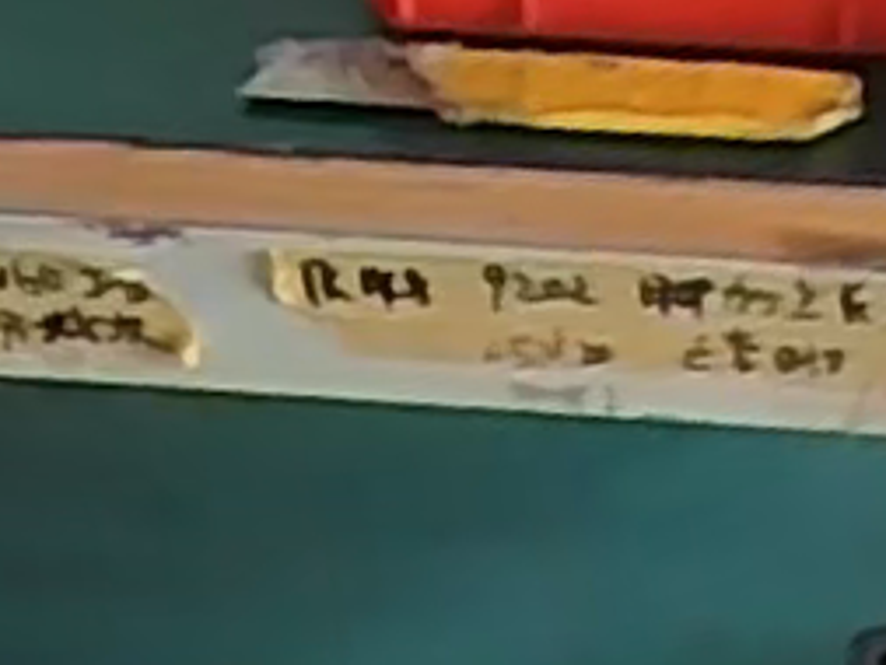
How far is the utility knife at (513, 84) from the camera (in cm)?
38.0
